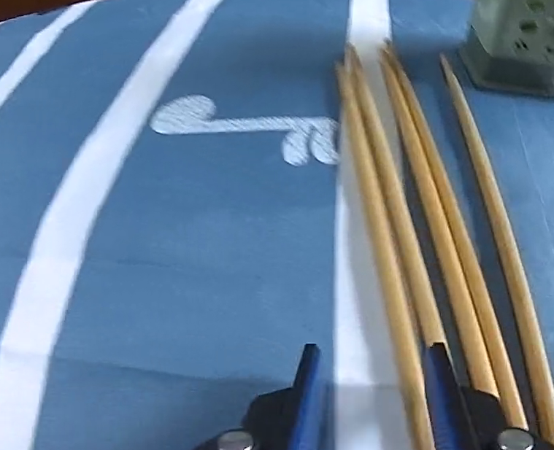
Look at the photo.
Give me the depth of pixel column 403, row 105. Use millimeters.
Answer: About 215 mm.
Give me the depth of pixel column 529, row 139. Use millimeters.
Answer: About 204 mm.
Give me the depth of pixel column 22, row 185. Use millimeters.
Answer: About 207 mm.
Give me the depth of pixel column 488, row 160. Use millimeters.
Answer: About 186 mm.
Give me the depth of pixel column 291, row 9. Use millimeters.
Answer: About 308 mm.
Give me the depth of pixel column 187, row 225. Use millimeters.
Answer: About 180 mm.
